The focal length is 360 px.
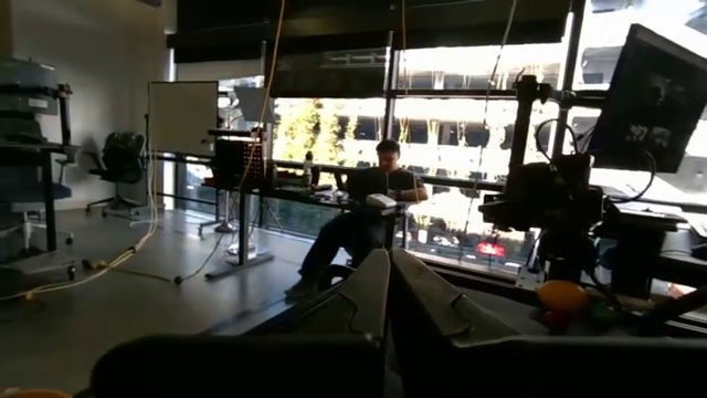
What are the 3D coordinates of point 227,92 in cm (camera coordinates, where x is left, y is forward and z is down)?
(134.3, 368.5, -114.5)

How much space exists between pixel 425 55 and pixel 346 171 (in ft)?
4.708

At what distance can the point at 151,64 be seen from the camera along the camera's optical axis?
4.248 metres

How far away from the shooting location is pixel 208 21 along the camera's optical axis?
4136 millimetres

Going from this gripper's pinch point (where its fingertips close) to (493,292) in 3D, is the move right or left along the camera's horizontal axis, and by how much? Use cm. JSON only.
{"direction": "right", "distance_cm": 26.5}

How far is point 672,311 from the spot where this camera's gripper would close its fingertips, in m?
0.738

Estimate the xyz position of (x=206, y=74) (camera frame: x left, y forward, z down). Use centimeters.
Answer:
(178.8, 421.6, -152.3)

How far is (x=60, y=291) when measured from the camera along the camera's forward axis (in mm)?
2350

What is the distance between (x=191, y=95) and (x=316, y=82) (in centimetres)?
123.2

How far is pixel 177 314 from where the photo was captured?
7.261ft

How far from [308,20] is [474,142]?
2120mm

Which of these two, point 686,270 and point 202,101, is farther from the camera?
point 202,101

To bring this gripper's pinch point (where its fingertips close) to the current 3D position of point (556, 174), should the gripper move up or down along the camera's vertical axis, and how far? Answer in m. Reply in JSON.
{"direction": "up", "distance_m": 0.073}

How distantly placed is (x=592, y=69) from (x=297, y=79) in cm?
271.1

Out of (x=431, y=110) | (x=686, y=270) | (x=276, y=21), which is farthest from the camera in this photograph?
(x=276, y=21)

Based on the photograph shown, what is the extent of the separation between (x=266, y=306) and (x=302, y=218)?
58.00 inches

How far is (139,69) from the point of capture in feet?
13.617

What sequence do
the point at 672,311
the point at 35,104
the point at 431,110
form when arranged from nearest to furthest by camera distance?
the point at 672,311 < the point at 35,104 < the point at 431,110

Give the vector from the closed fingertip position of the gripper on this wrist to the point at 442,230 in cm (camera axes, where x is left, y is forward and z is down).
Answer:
(-75.4, 308.6, 22.5)

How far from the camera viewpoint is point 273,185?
2.433 metres

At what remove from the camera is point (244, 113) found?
355.8 centimetres

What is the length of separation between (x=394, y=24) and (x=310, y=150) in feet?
4.862

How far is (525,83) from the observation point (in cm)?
113.2

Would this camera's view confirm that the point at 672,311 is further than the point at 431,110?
No

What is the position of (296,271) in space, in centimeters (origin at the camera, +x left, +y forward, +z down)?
(51.2, 304.8, 58.1)

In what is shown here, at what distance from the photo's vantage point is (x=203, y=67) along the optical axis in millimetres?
4214

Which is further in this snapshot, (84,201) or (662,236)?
(84,201)
